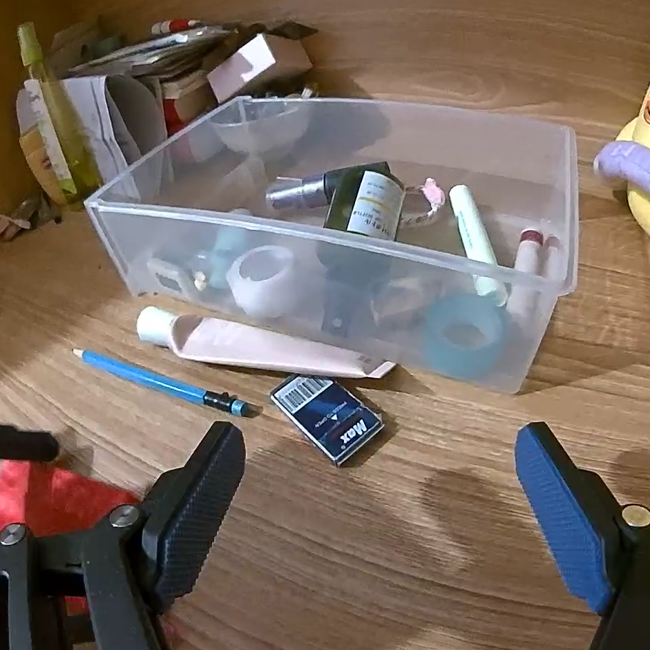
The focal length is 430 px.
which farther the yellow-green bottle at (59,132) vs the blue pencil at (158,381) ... the yellow-green bottle
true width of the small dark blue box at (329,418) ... 1 in
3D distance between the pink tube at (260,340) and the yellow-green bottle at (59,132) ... 13 in
